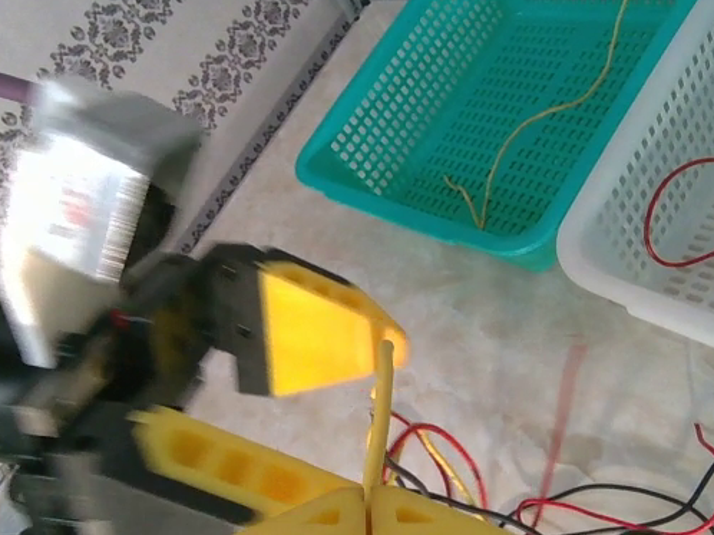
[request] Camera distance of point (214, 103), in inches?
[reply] 30.3 in.
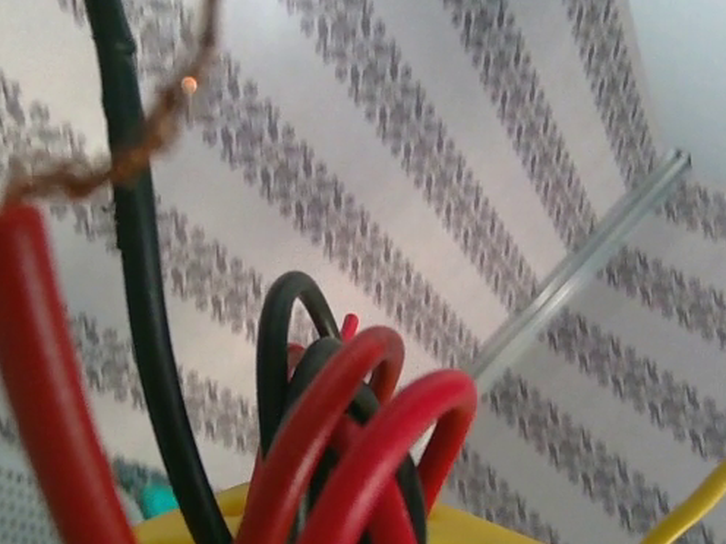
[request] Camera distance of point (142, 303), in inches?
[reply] 2.6 in.
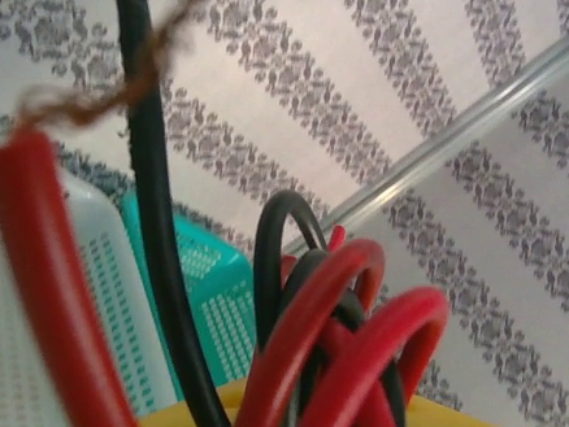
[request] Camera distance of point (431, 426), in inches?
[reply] 2.8 in.
